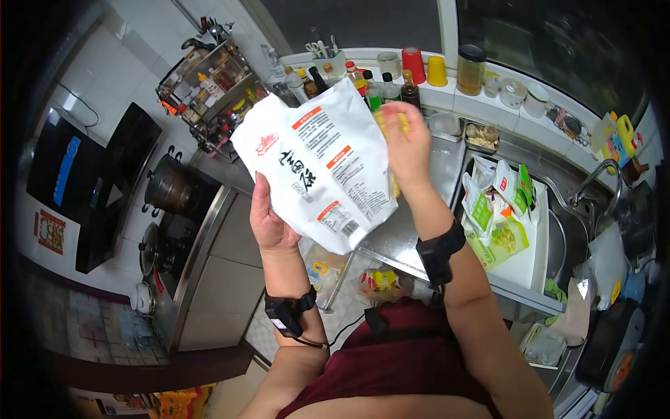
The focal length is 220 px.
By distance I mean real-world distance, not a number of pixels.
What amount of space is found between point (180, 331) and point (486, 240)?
63.88 inches

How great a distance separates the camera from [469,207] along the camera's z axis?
19.61 inches

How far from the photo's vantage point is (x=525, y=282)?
426 millimetres

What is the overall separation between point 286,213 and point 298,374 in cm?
22.6

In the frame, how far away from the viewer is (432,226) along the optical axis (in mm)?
271

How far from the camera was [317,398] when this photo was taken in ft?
0.59

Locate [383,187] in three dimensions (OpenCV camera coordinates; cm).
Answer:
(5.9, -4.0, 30.8)

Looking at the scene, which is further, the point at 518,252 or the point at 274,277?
the point at 518,252

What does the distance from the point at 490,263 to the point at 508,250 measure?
7.6 centimetres

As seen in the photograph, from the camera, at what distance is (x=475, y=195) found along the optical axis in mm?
510

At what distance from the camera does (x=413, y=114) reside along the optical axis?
253 millimetres

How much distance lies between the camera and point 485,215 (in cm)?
50.9

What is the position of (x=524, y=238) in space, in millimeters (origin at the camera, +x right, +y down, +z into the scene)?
(532, 68, 460)

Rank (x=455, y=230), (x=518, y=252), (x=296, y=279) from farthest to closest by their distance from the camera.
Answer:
(x=518, y=252) > (x=296, y=279) > (x=455, y=230)

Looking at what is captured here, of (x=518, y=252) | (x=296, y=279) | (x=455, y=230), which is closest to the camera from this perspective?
(x=455, y=230)

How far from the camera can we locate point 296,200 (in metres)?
0.27

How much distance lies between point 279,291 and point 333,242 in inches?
4.37

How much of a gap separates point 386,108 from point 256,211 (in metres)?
0.21

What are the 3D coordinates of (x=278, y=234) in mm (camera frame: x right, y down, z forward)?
(-84, 26, 272)

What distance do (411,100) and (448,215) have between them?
47.3cm

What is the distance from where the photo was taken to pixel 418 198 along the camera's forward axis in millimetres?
267

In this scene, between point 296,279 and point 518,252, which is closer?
point 296,279
